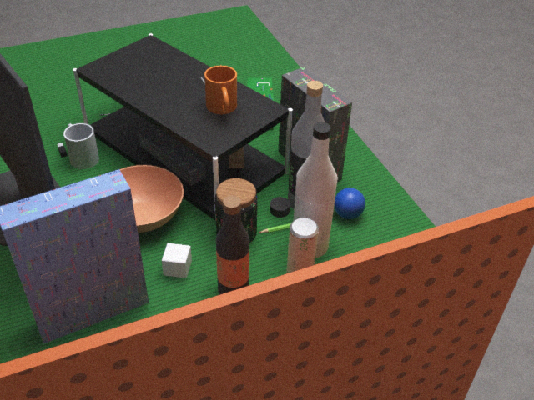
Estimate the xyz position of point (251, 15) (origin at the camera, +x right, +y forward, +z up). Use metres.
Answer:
(-0.049, 2.056, 0.583)

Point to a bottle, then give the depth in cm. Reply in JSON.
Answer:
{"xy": [232, 248], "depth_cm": 113.5}

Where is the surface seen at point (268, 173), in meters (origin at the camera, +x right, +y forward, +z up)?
(0.003, 1.476, 0.060)

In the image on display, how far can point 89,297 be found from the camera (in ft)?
3.722

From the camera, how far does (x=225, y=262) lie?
45.71 inches

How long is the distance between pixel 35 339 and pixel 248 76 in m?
0.943

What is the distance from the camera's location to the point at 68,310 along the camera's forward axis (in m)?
1.128

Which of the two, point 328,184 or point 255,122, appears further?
point 255,122

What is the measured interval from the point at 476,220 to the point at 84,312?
0.686 metres

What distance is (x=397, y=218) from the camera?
1405 mm

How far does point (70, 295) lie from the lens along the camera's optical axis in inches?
43.64

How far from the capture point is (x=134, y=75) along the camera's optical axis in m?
1.466

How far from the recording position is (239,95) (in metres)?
1.419

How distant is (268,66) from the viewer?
1840 mm

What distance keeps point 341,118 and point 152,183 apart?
1.422 ft

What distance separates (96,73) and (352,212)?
0.652 m

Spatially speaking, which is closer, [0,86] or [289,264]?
[0,86]

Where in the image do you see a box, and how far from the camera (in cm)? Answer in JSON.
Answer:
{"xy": [77, 253], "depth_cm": 105.6}

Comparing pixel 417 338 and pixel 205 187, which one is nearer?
pixel 417 338
